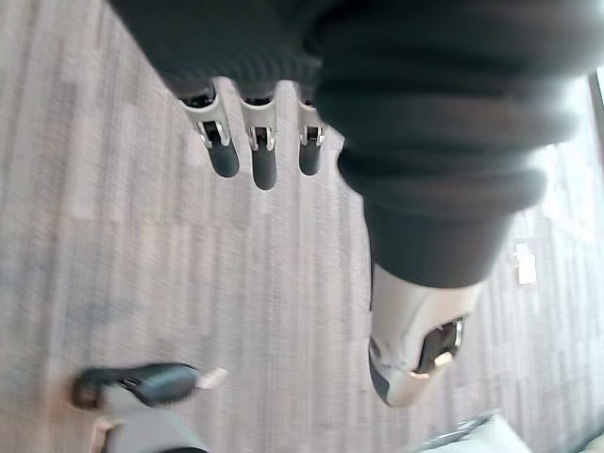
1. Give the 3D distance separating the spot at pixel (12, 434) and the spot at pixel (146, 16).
about 27.1 in
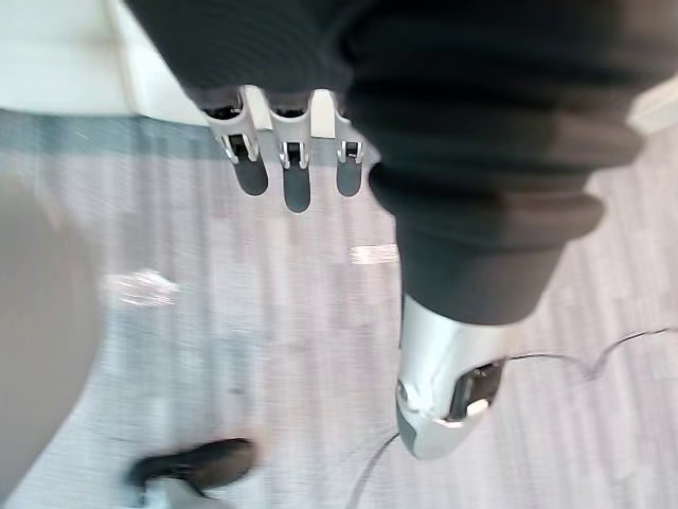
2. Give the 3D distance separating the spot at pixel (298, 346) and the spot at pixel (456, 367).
about 22.2 in
